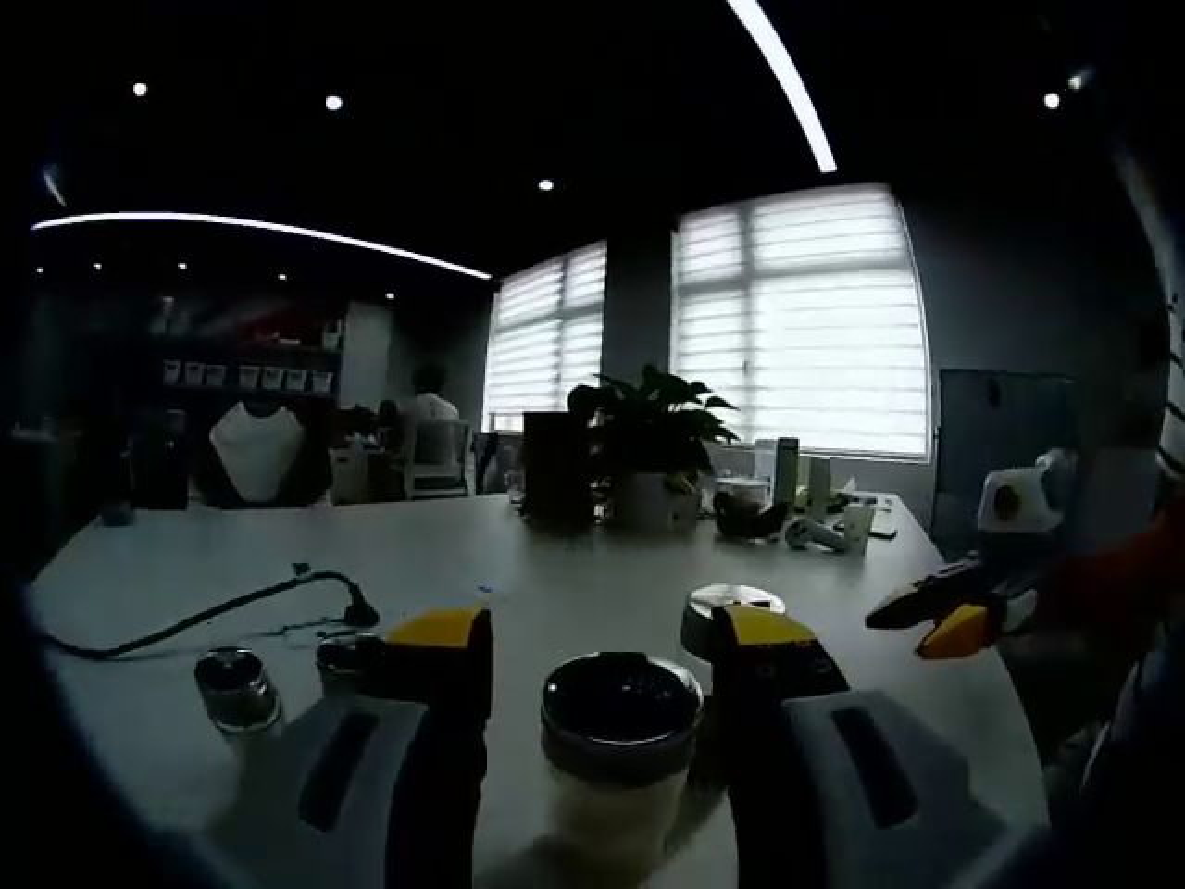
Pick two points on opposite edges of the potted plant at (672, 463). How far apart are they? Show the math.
True size: about 34.2 cm
Opposite edges: (640, 381), (695, 521)
Size in pixels = sqrt((695 - 640)^2 + (521 - 381)^2) = 150 px
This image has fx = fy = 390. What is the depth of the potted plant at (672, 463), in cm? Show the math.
Depth = focal length * true size / size in pixels = 390 * 34.2 / 150 = 88.9 cm
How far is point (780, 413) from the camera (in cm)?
224.1
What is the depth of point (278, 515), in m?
0.597
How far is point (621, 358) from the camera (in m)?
3.011
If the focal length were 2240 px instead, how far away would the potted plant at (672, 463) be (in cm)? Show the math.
Depth = focal length * true size / size in pixels = 2240 * 34.2 / 150 = 510.7 cm
